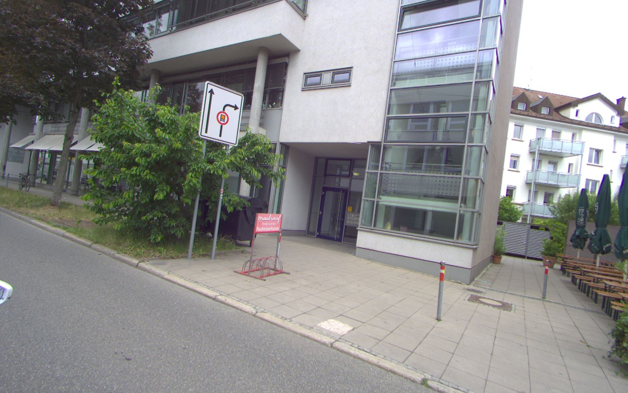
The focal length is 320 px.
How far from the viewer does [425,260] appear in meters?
9.40

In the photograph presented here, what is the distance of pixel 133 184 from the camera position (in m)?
6.68

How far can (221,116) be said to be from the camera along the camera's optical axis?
704 centimetres

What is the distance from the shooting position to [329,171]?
636 inches

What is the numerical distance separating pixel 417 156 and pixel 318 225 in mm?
5217

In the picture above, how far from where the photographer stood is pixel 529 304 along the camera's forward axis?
286 inches

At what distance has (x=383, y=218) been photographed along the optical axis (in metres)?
11.2

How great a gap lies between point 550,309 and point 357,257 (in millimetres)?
5152

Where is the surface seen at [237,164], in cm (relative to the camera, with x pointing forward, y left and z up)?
(771, 185, 94)

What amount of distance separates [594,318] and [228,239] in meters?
8.63

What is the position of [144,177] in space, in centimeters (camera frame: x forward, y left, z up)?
(650, 345, 55)

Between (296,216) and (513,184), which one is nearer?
(296,216)

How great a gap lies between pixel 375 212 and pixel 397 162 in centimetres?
263

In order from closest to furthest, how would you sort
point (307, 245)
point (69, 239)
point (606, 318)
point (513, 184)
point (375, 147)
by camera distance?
point (606, 318) < point (69, 239) < point (375, 147) < point (307, 245) < point (513, 184)

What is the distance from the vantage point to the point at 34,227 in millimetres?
8666

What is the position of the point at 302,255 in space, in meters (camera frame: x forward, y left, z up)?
(9.47, 0.39, -1.41)

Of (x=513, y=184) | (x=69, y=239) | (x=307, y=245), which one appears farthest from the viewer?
(x=513, y=184)

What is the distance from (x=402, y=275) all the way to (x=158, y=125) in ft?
22.6

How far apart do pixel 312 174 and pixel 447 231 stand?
6.28m

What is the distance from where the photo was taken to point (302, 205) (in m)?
14.4

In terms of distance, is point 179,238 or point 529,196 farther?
point 529,196

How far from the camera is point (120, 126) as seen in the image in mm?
7025

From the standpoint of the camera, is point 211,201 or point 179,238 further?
point 211,201
